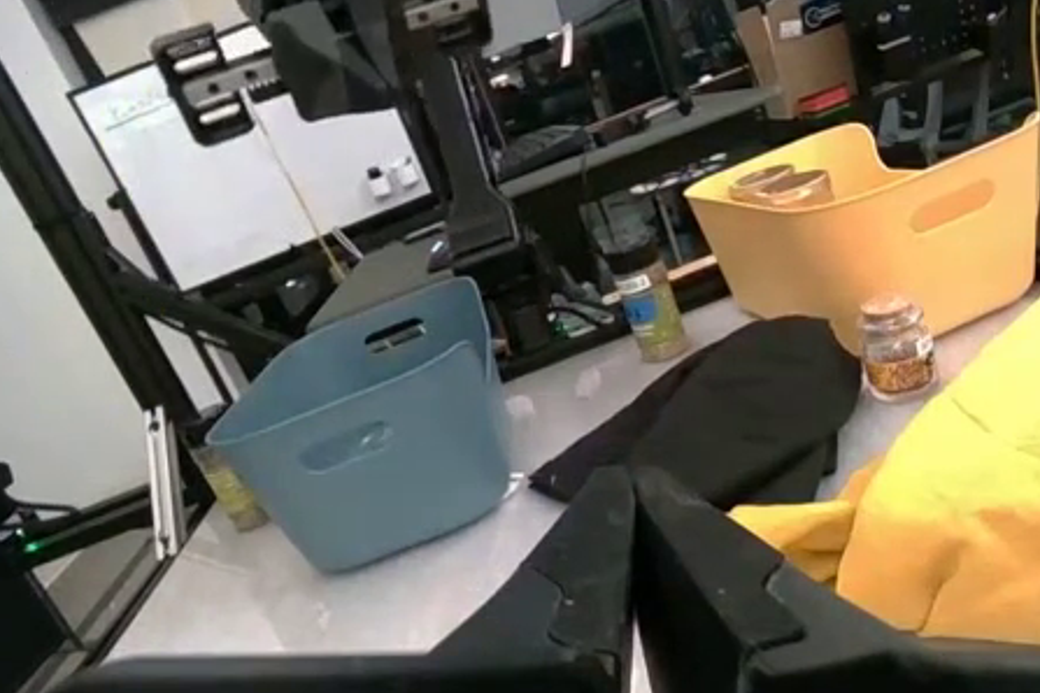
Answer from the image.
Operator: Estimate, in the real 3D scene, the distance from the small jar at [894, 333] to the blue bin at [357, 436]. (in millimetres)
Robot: Roughly 331 millimetres in a straight line.
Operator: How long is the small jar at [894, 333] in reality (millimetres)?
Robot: 63 millimetres, roughly.
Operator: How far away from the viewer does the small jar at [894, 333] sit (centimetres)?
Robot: The small jar at [894, 333] sits about 44.9 centimetres away.
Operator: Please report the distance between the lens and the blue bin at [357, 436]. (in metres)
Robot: It's roughly 0.465 metres from the lens.
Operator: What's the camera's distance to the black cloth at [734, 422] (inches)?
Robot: Approximately 17.2 inches.
